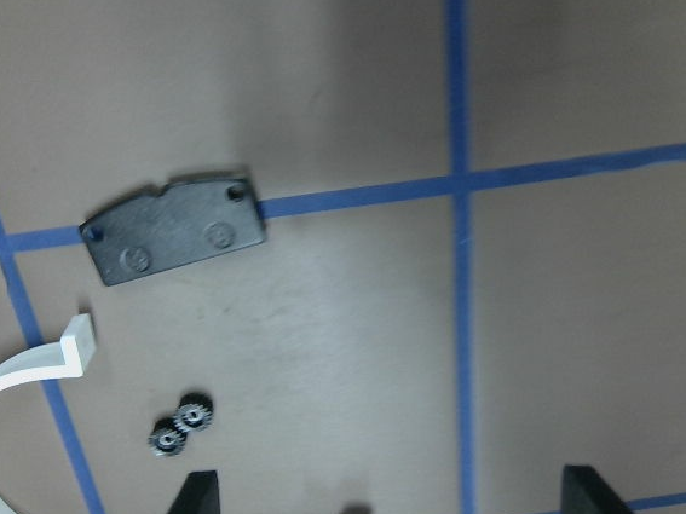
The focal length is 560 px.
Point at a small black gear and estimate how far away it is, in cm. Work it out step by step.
Position in the image: (192, 416)
Edge pixels: (192, 393), (192, 431)
Size in the image = 431 - 393 = 38 px
Physical size ≈ 2.2 cm
Depth = focal length * physical size / size in the image = 560 * 2.2 / 38 = 32.4 cm
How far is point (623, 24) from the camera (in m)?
0.27
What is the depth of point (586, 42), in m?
0.27
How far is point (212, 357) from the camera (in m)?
0.33
